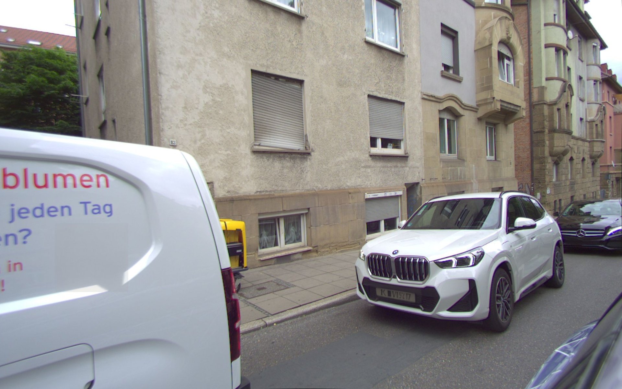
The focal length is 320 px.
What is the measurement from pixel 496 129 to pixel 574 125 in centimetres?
1429

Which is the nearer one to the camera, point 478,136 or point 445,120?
point 445,120

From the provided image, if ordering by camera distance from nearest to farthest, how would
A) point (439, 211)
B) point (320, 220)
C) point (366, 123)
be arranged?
point (439, 211) → point (320, 220) → point (366, 123)

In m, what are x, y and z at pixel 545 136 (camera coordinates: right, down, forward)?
(14.72, -3.21, 19.81)

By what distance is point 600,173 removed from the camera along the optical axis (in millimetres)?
29955

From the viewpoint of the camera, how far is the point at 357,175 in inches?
353

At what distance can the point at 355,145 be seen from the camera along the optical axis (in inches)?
352

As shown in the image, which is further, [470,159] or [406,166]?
[470,159]

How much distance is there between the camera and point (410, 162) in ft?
34.9

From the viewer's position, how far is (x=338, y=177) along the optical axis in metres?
8.49

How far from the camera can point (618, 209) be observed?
9230 millimetres

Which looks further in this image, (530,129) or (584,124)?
(584,124)

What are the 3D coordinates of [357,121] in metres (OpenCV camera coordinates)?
(1.43, -1.86, 9.00)

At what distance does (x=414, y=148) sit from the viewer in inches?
424

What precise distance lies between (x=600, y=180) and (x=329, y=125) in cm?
3415

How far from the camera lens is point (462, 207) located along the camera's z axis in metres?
5.80

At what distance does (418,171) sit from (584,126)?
1024 inches

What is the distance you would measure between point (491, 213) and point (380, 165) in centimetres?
454

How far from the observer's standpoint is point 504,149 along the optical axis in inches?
622

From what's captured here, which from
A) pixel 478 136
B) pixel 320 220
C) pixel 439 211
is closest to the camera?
pixel 439 211

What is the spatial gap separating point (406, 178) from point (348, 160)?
8.89 feet

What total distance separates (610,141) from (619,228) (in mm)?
36044

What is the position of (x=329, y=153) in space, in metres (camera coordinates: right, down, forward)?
(0.59, -0.92, 8.30)
